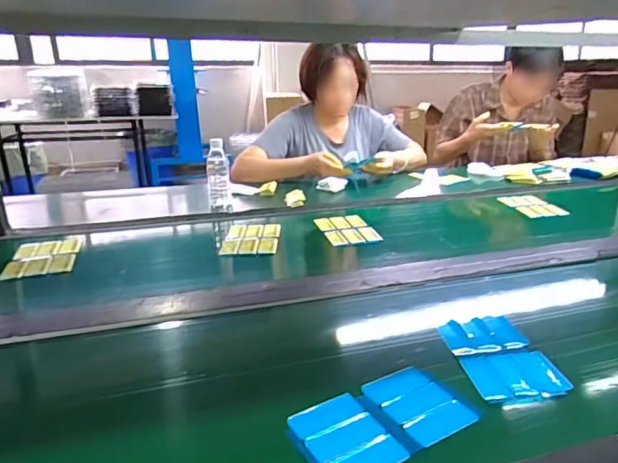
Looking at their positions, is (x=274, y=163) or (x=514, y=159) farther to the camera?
(x=514, y=159)

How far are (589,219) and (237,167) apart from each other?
1.233 meters

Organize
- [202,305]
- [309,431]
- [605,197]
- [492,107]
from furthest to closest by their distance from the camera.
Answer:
[492,107] → [605,197] → [202,305] → [309,431]

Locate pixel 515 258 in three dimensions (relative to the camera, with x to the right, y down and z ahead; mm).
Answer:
(427, 57, 997)

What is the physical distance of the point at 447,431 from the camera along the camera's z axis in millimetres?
553

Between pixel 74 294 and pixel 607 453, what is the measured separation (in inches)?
38.29

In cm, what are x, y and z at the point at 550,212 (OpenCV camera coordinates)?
(65.5, -5.3, 130.2)

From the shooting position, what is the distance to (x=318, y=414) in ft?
1.842

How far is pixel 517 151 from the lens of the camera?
2056 millimetres

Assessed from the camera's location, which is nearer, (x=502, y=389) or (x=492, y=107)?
(x=502, y=389)

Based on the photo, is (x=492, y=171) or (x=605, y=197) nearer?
(x=605, y=197)

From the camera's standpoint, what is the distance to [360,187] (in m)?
1.733

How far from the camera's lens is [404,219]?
158.0 cm

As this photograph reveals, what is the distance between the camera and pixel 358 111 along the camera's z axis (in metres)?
1.907

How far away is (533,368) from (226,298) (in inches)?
19.78

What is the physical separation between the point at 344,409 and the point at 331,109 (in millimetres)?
1375

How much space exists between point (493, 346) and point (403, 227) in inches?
35.49

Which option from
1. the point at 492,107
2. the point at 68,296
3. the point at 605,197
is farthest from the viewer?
the point at 492,107

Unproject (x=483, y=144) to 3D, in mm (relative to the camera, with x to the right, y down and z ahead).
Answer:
(762, -379, 2109)

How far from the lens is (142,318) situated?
841 millimetres

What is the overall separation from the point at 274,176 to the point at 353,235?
617 mm

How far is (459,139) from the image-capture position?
201.7 cm

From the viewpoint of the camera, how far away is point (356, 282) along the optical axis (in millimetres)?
896
